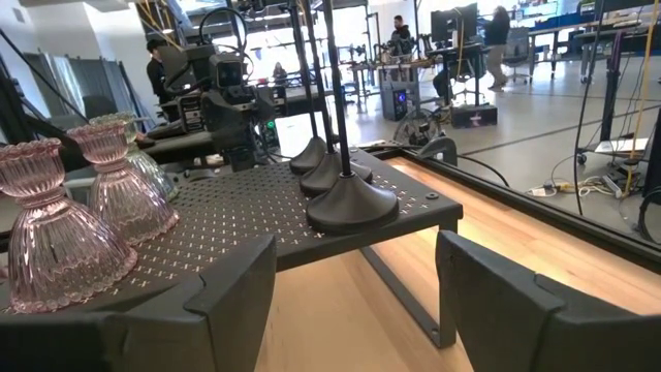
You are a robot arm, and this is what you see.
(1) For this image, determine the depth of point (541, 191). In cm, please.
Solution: Approx. 230.3 cm.
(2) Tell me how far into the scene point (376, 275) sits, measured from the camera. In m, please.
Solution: Approx. 0.399 m.
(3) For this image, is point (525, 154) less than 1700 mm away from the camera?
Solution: No.
